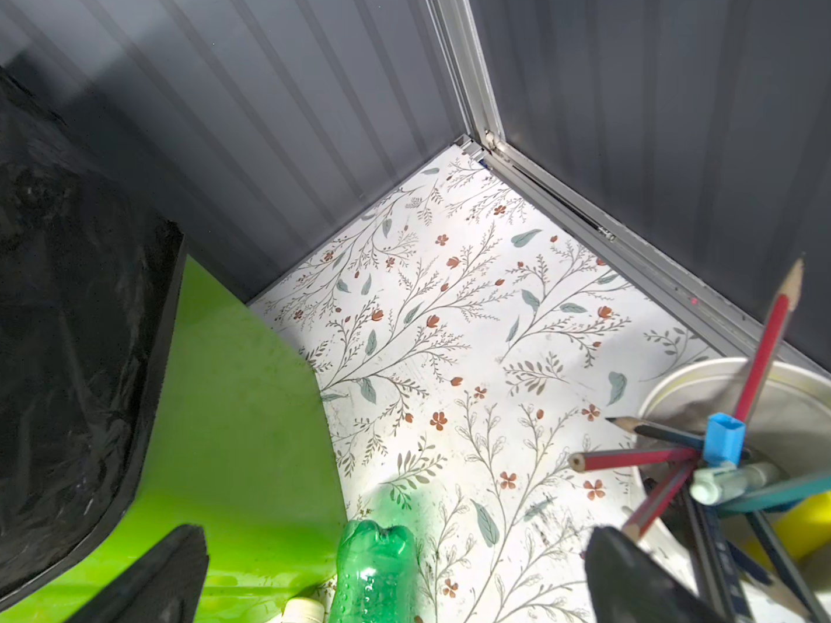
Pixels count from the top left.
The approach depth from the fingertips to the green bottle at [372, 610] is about 0.09 metres.
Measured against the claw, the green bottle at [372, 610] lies left.
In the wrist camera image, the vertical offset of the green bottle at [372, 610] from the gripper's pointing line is 0.19 metres down.
